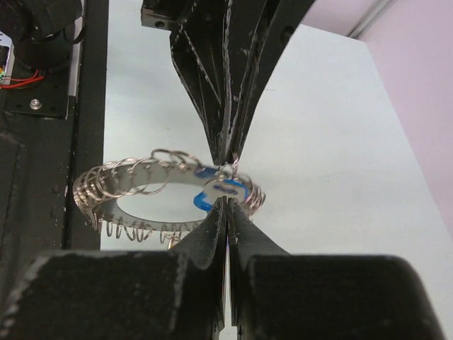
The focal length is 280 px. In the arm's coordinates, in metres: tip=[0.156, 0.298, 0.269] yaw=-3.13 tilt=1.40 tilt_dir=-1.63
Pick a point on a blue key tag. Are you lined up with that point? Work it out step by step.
Blue key tag: pixel (216, 189)
Going straight down, the gripper lands at: (156, 272)
Error right in the picture ≈ 0.002 m
Error up in the picture ≈ 0.021 m
Picture right, in the arm's axes = (cos(yaw), sin(yaw)) = (cos(-3.13), sin(-3.13)) = (-1.000, -0.012)
Picture up, in the arm's axes = (-sin(yaw), cos(yaw)) = (0.012, -1.000)
Move = error right * picture right + error up * picture up = 0.002 * (-1.000, -0.012) + 0.021 * (0.012, -1.000) = (-0.002, -0.021) m
New position = tip + move = (0.156, 0.298) + (-0.002, -0.021) = (0.154, 0.277) m
Distance to move = sqrt((-0.002)^2 + (-0.021)^2) = 0.021 m
Lined up (within 0.02 m)? 0.021 >= 0.02, so no
